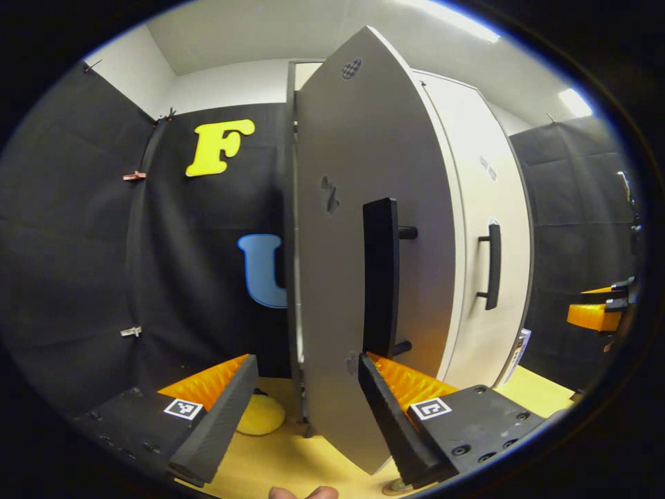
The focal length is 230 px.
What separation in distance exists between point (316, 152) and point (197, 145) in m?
0.822

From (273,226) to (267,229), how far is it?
2.7 cm

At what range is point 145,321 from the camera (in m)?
0.611

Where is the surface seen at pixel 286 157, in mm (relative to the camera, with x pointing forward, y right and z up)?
(346, -76, 180)

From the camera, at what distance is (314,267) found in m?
0.298

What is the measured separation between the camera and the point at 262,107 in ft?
2.742

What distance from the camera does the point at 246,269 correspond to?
2.561 feet

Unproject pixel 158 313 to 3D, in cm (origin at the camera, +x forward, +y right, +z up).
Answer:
(64.8, -68.3, -29.2)

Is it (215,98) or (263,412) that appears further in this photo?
(215,98)

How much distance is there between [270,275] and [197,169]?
1.948ft

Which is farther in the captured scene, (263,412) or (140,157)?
(140,157)

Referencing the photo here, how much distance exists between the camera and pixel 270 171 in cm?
82.7

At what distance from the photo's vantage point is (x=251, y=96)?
32.58 inches

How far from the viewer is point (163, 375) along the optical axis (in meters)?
0.602

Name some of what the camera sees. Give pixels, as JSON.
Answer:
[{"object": "wooden tabletop", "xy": [281, 458]}]

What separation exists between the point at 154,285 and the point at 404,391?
3.049 feet

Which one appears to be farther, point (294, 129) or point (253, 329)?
point (253, 329)

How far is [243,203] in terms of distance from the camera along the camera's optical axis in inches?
31.19
